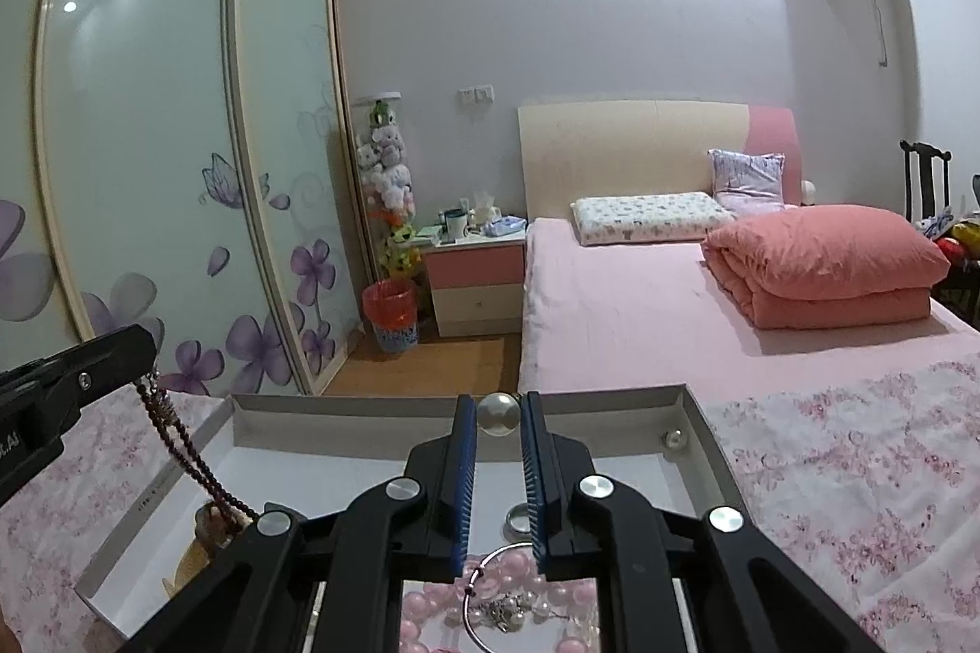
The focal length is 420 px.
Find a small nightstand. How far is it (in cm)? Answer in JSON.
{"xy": [474, 277], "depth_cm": 186.0}
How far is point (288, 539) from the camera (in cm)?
6.1
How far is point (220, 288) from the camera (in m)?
1.136
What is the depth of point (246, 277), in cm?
126.8
